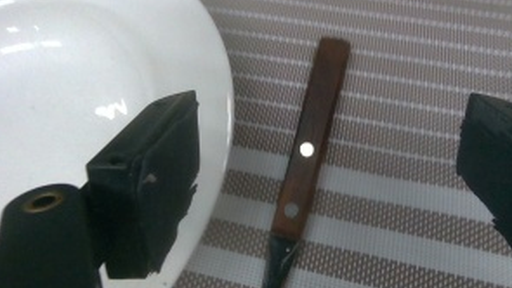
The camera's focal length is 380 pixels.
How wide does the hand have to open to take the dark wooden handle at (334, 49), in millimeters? ~12 mm.
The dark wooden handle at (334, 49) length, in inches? ~3.8 in.
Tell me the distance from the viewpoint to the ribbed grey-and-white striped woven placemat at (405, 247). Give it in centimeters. ~15.4 cm.
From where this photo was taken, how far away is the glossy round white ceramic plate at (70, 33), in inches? ~7.8 in.
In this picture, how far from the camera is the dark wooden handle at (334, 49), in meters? ~0.189 m.
